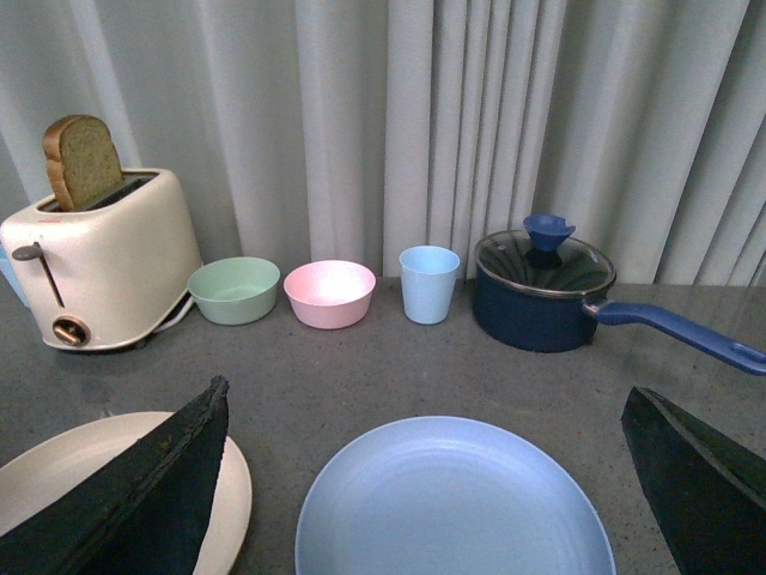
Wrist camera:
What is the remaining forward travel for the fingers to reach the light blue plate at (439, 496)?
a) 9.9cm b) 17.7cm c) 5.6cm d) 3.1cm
b) 17.7cm
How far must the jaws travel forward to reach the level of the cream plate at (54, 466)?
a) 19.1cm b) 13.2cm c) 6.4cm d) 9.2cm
a) 19.1cm
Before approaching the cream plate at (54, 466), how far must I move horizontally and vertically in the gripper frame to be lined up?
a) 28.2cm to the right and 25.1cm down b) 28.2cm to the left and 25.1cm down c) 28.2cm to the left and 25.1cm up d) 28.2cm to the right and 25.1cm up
b) 28.2cm to the left and 25.1cm down
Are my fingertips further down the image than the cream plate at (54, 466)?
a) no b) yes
a) no
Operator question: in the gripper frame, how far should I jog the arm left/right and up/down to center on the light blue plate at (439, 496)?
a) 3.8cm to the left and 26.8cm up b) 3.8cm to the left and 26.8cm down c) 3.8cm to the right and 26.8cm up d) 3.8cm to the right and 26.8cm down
d) 3.8cm to the right and 26.8cm down
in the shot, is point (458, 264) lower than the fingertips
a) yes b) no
b) no
